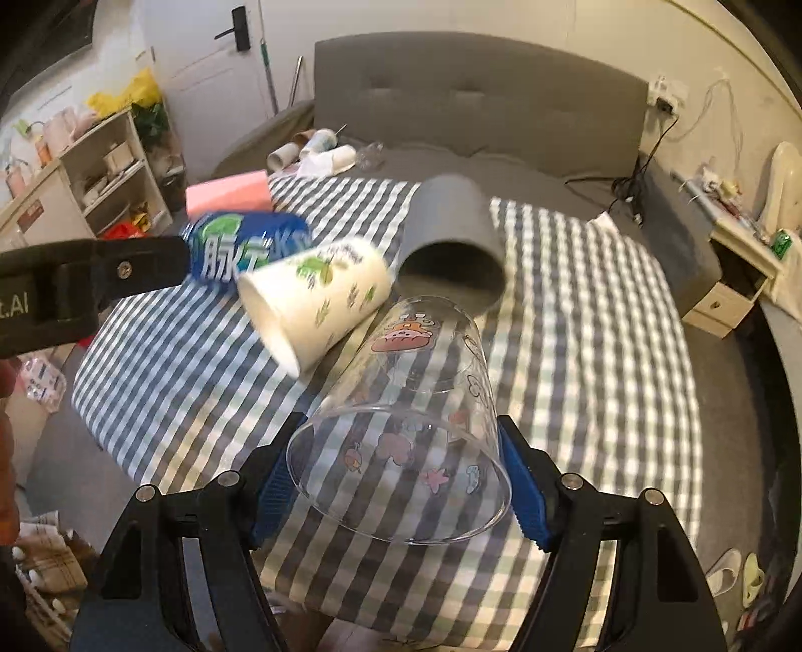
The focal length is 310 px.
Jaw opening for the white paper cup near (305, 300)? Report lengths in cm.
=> 5.5cm.
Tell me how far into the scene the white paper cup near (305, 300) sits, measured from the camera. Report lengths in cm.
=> 15.3cm.
